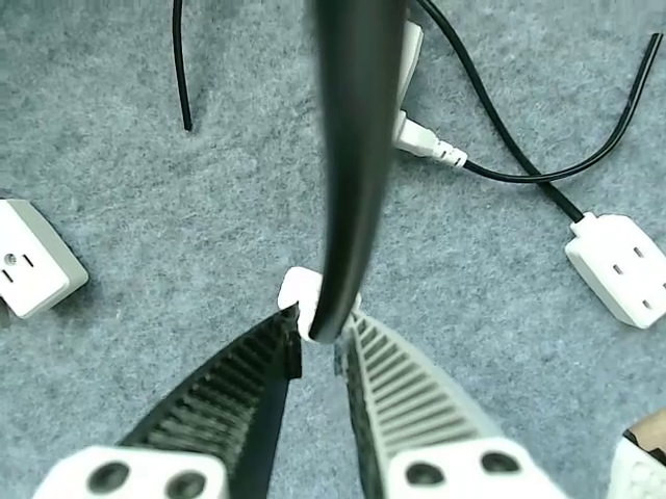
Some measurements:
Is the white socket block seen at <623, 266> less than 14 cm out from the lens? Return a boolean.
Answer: false
